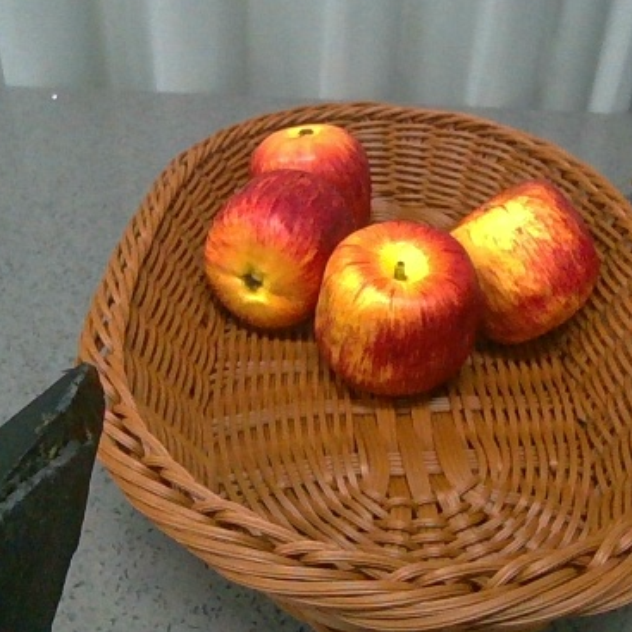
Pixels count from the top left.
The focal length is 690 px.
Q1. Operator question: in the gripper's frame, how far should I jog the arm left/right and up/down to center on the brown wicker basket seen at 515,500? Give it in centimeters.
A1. 6.3 cm to the right, 14.0 cm down.

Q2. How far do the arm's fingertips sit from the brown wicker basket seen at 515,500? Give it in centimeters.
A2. 17.7 cm.

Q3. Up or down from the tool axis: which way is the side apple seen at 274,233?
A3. Down.

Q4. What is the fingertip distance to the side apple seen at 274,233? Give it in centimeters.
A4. 19.9 cm.

